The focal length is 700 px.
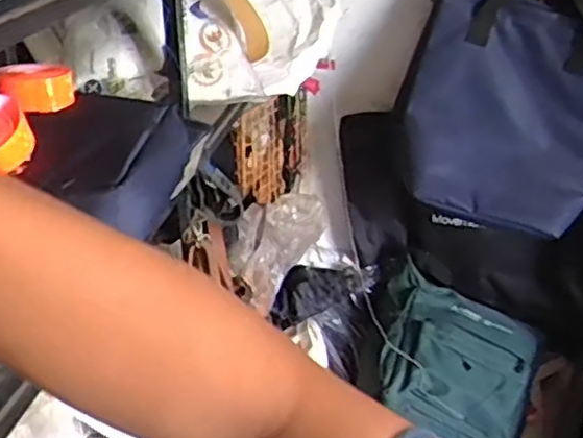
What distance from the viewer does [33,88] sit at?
0.544 m

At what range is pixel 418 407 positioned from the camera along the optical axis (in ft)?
4.393

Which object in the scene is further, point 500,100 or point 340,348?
point 340,348

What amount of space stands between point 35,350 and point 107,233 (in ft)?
0.156

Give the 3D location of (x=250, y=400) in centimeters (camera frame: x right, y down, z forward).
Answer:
(-1.5, 6.8, 26.5)

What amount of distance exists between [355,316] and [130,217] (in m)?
1.062

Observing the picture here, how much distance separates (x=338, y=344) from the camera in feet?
4.835

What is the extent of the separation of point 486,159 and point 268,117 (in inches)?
16.31

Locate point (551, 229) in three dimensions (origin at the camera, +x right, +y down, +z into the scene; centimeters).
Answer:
(45.1, 1.9, 120.8)

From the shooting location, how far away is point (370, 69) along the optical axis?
135.3 centimetres

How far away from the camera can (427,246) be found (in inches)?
59.06

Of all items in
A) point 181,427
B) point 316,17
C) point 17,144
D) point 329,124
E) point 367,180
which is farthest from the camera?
point 367,180

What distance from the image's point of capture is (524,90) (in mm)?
1193

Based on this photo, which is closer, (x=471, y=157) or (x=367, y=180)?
(x=471, y=157)

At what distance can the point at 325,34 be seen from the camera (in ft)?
3.598

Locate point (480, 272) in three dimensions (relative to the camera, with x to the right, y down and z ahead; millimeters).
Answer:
(402, 114, 1485)

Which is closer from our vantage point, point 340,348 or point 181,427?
point 181,427

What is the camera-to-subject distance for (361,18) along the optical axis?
4.267 feet

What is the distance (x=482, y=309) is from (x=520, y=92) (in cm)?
50.4

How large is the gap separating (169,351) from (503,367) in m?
1.276

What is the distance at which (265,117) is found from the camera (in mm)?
1159

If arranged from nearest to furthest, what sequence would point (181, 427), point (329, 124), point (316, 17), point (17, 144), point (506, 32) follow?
point (181, 427) < point (17, 144) < point (316, 17) < point (506, 32) < point (329, 124)

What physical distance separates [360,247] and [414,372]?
31.5cm
